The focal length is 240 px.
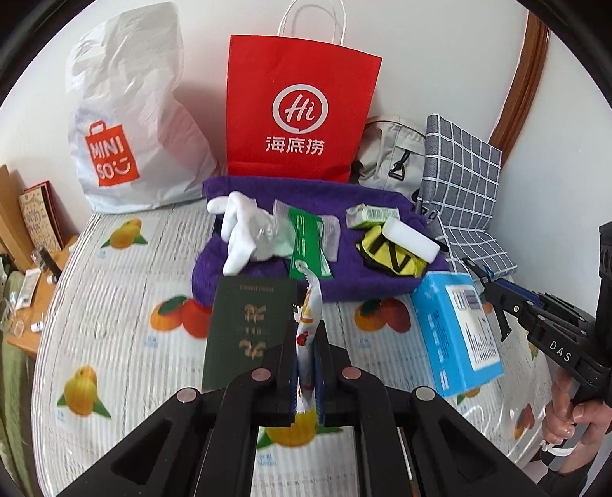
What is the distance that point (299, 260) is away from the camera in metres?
0.30

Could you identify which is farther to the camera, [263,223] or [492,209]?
[492,209]

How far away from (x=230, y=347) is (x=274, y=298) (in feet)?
0.20

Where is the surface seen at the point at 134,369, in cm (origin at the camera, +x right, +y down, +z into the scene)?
(-18.5, 12.6, 18.2)

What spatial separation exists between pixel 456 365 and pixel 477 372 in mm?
31

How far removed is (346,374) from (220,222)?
10.64 inches

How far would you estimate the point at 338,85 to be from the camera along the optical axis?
301 mm

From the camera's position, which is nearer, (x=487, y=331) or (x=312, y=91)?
(x=487, y=331)

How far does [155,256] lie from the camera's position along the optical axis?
28.3cm

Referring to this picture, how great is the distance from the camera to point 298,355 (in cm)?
9.3

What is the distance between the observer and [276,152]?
37.8 centimetres

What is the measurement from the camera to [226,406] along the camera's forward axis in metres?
0.06

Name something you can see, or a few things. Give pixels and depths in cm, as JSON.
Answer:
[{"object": "dark green booklet", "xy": [249, 335], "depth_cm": 18.1}, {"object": "blue box", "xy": [455, 331], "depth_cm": 22.2}, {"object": "red paper bag", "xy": [299, 110], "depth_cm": 32.6}, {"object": "white sponge block", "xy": [410, 238], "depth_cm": 30.8}, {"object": "white snack sachet", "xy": [309, 308], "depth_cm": 10.6}, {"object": "purple towel", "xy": [338, 280], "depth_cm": 26.9}]

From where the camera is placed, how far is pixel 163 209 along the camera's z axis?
0.34 metres

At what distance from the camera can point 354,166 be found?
18.25 inches

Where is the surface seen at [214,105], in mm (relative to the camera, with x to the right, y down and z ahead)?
(-176, -281, 380)

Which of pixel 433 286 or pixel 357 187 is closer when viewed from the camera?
pixel 433 286

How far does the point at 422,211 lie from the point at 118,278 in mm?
503
